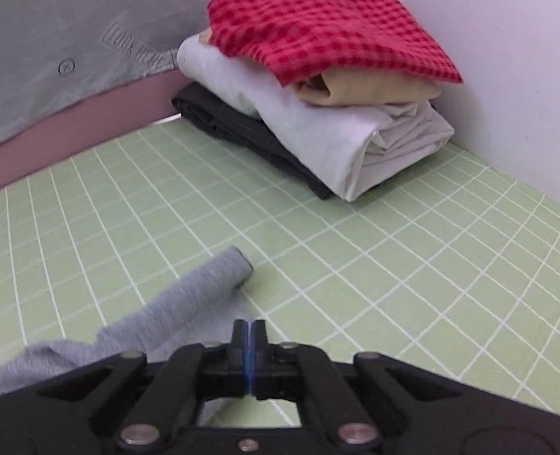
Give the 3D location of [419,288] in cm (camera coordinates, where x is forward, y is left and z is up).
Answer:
(30.3, -12.2, -5.2)

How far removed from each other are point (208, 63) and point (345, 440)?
0.476 m

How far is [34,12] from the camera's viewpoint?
363 mm

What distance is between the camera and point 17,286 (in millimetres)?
298

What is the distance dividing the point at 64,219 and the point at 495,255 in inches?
18.57

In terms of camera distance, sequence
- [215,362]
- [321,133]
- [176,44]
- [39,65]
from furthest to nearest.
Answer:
[176,44] > [39,65] > [321,133] > [215,362]

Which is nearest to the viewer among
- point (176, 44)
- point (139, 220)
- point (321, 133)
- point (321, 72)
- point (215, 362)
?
point (215, 362)

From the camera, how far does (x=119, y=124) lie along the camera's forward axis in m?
0.534

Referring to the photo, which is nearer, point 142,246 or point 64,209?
point 142,246

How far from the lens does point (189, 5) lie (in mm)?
512

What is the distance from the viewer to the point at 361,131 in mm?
319

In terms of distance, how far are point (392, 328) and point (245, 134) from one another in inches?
11.27

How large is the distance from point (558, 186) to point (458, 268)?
22.8cm

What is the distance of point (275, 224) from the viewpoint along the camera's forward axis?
0.368 metres

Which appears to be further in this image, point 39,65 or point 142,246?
point 39,65

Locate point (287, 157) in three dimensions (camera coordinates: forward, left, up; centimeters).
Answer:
(39.8, -0.9, 7.6)

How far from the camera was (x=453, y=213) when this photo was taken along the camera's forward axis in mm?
382

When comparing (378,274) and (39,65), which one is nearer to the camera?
(378,274)

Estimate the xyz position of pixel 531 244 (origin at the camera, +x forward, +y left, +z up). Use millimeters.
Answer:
(341, -279, -16)

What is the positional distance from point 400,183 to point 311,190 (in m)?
0.109

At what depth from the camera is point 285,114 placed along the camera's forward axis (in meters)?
0.354

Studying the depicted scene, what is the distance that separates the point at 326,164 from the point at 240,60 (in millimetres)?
172

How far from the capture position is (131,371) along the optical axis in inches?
2.96
